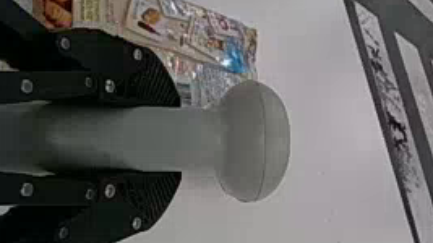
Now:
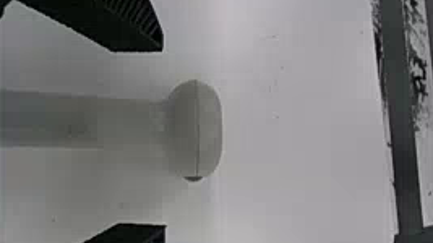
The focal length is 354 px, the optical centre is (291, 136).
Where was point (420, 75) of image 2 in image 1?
[402, 138]
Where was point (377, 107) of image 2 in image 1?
[404, 216]
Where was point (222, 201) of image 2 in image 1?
out of view
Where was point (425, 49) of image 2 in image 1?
[402, 113]
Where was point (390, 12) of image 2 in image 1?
hidden
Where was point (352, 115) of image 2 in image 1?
[389, 230]
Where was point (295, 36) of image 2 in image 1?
[340, 178]
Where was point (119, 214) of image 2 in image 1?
out of view
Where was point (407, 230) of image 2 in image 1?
out of view
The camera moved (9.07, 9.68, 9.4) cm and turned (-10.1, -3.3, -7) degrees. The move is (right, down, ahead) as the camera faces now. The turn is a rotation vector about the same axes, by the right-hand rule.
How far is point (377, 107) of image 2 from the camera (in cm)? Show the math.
Match in image 1: (404, 216)
Lens distortion: small
With the camera's turn undone = (404, 216) rotated by (10.1, 3.3, 7) degrees = (417, 168)
Shift in y = 168 − 107 = 61 px
Pixels from centre = 168 − 136 = 32 px
Depth = (focal length × move down − pixels from centre × move ahead) / shift = (354 × 9.68 − 32 × 9.4) / 61 = (3426.72 − 300.8) / 61 = 3125.92 / 61 = 51.2 cm
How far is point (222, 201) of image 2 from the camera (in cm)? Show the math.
Match in image 1: out of view, so can't triangulate
Depth by eye ≈ 30.6 cm
